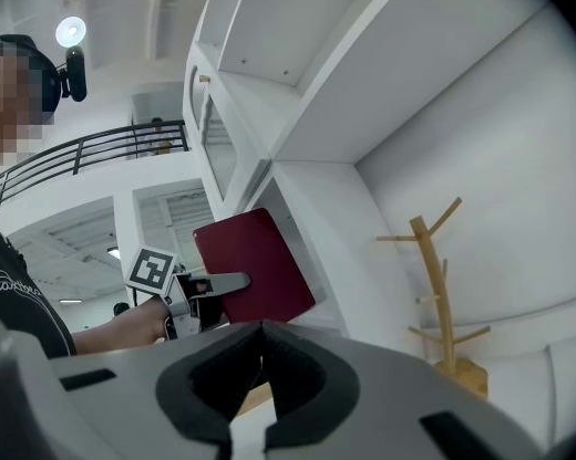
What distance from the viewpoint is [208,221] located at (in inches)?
110.97

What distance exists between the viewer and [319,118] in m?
0.196

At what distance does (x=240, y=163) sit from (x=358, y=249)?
0.823 feet

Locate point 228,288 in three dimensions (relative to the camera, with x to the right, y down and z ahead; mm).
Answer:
(-92, 92, 243)

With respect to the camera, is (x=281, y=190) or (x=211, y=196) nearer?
(x=281, y=190)

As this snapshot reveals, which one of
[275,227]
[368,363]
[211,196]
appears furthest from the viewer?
[211,196]

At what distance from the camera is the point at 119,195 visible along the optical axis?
46.06 inches

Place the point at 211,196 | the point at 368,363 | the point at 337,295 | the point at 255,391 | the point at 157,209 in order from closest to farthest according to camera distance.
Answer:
the point at 368,363 < the point at 337,295 < the point at 255,391 < the point at 211,196 < the point at 157,209

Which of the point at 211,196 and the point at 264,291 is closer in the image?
the point at 264,291

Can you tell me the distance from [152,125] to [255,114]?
112.34 inches

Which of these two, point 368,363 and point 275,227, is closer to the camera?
point 368,363

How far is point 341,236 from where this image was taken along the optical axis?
0.254 m

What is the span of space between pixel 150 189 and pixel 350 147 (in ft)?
6.390

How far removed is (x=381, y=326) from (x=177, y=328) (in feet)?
1.022

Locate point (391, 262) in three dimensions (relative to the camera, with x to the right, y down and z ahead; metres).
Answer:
(0.204, 0.061, 0.305)

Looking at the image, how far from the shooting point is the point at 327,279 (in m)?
0.213

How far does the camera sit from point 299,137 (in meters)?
0.218

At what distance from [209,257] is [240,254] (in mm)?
55

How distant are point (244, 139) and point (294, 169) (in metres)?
0.101

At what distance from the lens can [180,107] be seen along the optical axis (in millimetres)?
2760

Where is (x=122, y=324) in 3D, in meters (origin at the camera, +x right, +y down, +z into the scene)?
(-0.230, 0.133, 0.146)

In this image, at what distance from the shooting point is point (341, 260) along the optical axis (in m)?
0.235

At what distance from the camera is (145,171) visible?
139.5 centimetres
